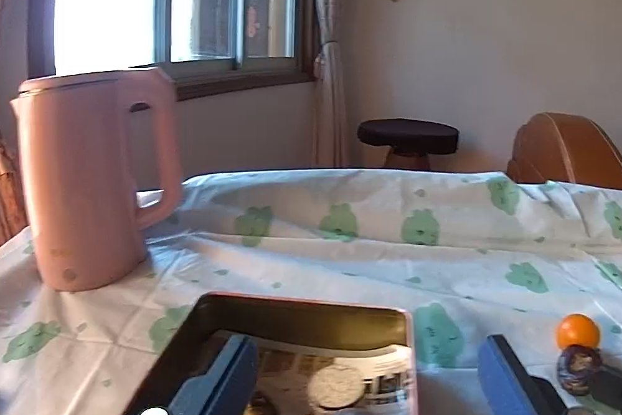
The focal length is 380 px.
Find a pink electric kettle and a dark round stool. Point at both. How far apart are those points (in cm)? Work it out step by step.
Pink electric kettle: pixel (91, 184), depth ≈ 29.4 cm
Dark round stool: pixel (409, 138), depth ≈ 201.7 cm
Gap in the image plane ≈ 71.7 cm
Depth gap = 201.7 − 29.4 = 172.3 cm
Distance = √(gap in the image plane² + depth gap²) = √(71.7² + 172.3²) = 186.6 cm
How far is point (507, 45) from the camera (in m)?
2.104
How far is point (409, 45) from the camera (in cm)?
228.3
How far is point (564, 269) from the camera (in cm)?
39.2
